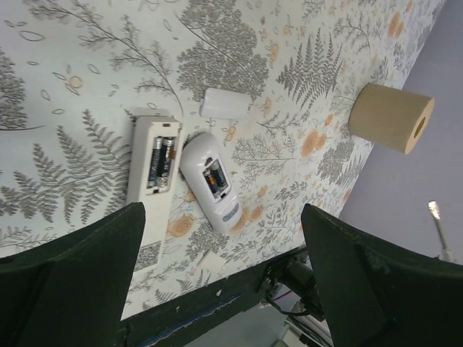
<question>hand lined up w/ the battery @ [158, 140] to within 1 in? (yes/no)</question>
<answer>No.</answer>
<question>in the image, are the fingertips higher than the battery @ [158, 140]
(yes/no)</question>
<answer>No.</answer>
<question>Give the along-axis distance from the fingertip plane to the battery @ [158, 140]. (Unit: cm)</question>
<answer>~7.7 cm.</answer>
